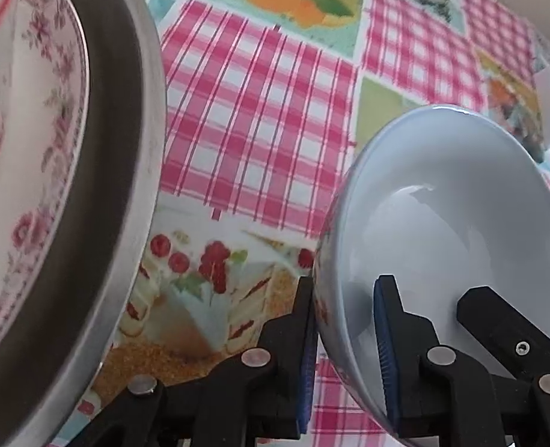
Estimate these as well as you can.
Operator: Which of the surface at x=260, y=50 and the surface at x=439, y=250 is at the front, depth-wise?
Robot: The surface at x=439, y=250.
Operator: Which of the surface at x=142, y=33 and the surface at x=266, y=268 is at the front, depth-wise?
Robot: The surface at x=142, y=33.
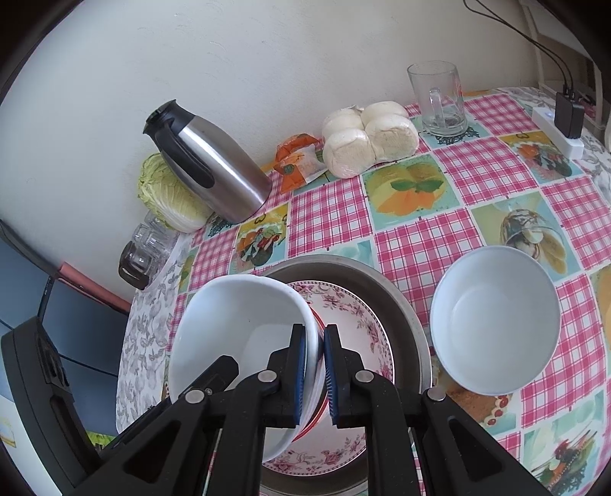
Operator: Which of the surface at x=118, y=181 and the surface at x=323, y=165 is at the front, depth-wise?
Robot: The surface at x=323, y=165.
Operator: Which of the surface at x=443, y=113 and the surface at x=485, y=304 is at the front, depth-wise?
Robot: The surface at x=485, y=304.
